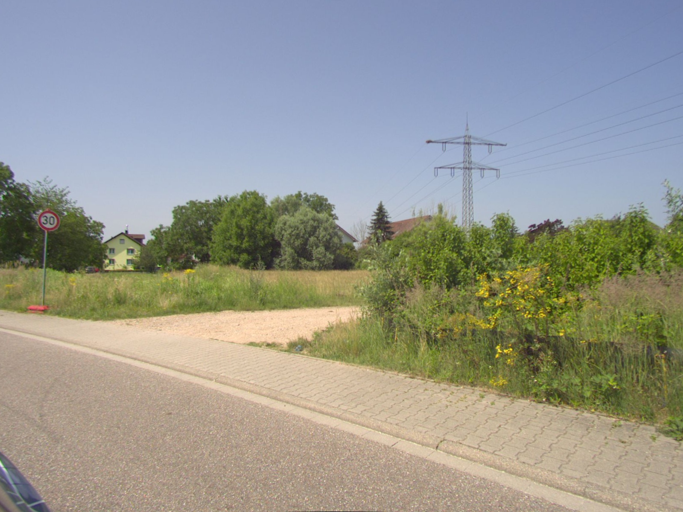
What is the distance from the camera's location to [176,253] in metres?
69.6

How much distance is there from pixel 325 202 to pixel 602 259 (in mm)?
64507

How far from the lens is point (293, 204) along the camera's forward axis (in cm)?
6624

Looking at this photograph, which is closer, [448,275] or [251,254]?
[448,275]

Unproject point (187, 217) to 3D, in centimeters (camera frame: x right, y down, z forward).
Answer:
(-2282, -557, 6298)

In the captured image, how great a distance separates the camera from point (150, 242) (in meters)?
67.1

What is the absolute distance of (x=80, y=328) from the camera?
9.41 m

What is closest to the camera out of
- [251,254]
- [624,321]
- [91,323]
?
[624,321]

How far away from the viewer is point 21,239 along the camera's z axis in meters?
62.0

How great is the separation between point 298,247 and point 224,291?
42243mm

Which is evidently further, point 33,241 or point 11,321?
point 33,241

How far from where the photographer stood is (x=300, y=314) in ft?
40.9

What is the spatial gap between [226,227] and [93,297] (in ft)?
140

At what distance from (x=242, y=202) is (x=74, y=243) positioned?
25.9 m

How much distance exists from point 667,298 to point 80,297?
45.4 ft

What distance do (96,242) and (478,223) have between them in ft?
259

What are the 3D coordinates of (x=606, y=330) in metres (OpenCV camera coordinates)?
(2.67, 0.73, 4.32)

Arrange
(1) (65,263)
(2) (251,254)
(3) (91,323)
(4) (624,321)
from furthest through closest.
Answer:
(1) (65,263)
(2) (251,254)
(3) (91,323)
(4) (624,321)

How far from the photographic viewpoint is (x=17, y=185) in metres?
59.5

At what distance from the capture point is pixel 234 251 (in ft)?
177

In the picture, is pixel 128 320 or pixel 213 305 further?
pixel 213 305

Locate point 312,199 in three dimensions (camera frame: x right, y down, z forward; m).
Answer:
(-4.77, -9.15, 70.43)

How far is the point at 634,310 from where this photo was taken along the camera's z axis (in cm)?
443
